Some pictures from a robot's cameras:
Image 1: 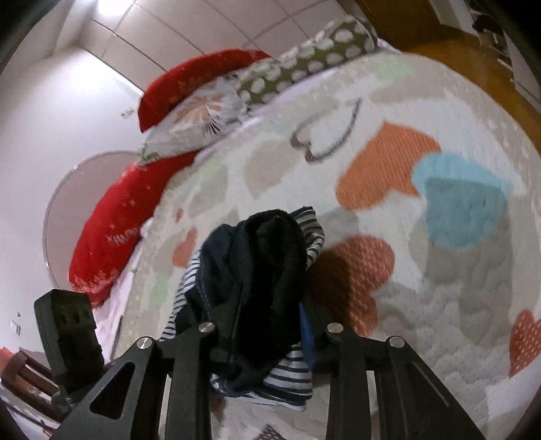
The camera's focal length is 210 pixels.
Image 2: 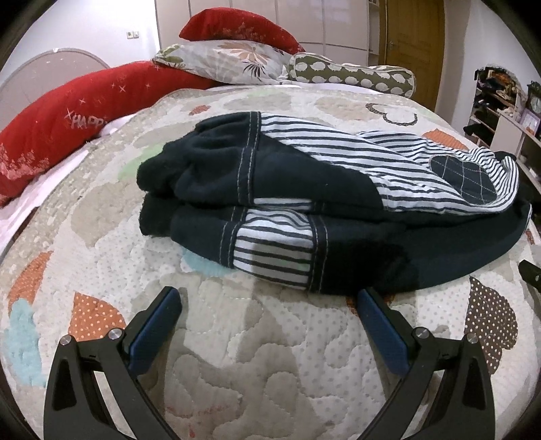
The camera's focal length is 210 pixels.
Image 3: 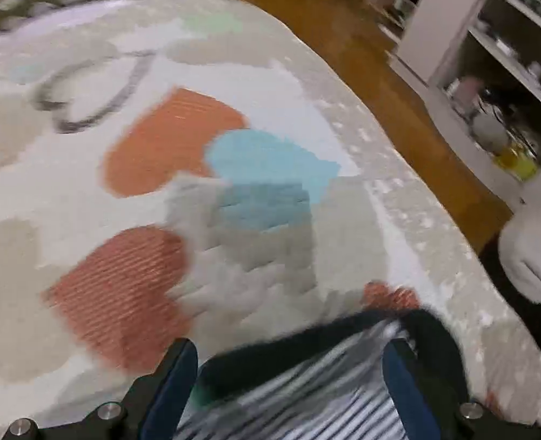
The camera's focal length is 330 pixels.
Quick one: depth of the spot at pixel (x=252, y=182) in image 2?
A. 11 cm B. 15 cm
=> A.
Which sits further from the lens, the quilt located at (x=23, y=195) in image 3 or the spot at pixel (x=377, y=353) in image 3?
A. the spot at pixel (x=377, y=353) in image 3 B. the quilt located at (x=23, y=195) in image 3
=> B.
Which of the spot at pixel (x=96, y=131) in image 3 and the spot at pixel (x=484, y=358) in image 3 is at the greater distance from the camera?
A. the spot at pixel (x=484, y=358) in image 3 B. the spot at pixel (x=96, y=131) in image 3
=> B.
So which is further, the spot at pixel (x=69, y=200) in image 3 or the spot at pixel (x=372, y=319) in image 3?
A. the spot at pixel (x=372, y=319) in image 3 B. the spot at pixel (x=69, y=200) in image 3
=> B.
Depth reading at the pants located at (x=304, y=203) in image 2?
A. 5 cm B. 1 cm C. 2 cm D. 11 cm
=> D.
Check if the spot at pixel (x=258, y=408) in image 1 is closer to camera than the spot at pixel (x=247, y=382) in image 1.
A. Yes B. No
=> B.
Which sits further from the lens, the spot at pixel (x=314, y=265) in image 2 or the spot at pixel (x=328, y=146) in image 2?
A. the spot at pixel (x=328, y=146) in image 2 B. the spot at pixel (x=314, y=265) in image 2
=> A.
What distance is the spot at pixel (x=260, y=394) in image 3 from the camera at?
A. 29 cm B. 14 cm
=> B.
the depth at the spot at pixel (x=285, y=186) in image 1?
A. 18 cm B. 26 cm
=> B.
